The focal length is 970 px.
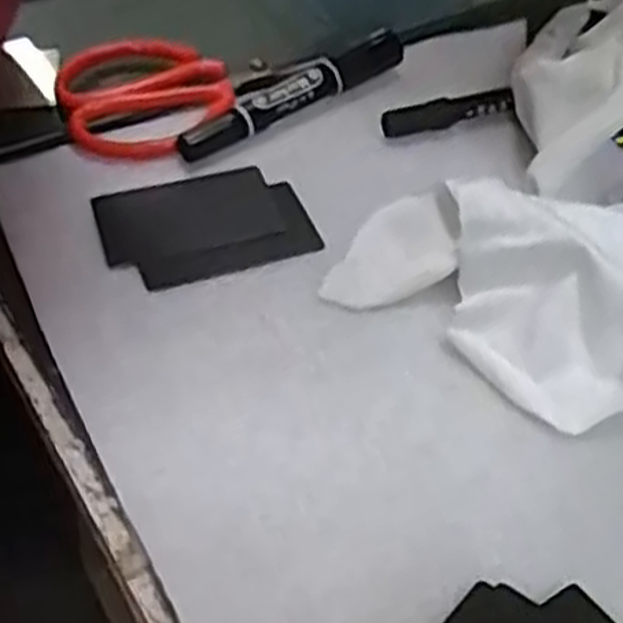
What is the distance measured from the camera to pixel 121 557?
347 mm

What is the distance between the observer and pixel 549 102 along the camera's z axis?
456 millimetres

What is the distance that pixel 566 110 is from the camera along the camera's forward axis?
45.2cm

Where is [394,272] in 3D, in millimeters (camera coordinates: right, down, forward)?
(37, -17, 435)

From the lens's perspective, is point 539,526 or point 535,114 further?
point 535,114

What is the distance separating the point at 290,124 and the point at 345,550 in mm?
247

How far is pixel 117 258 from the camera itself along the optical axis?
1.470 ft

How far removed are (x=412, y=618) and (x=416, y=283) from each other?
0.159 m

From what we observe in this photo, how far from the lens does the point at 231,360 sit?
1.329 feet

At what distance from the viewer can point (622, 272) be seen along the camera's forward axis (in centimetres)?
39.6

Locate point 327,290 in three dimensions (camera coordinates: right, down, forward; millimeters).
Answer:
(7, -9, 435)

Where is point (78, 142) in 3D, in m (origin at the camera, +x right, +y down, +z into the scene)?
(-0.117, -0.085, 0.500)

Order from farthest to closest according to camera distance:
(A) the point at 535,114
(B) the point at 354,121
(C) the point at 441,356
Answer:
(B) the point at 354,121 > (A) the point at 535,114 > (C) the point at 441,356

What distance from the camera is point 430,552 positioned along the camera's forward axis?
34.2 cm

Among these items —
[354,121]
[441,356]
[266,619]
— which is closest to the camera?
[266,619]

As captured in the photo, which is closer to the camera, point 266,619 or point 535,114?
point 266,619

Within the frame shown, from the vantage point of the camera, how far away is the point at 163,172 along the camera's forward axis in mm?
492

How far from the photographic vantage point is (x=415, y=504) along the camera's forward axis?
1.175 ft

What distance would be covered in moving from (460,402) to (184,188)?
182mm

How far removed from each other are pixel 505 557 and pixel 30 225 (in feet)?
0.877

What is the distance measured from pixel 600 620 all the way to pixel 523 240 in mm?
157

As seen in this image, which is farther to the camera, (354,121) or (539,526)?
(354,121)

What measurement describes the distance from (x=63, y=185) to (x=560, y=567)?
0.961ft
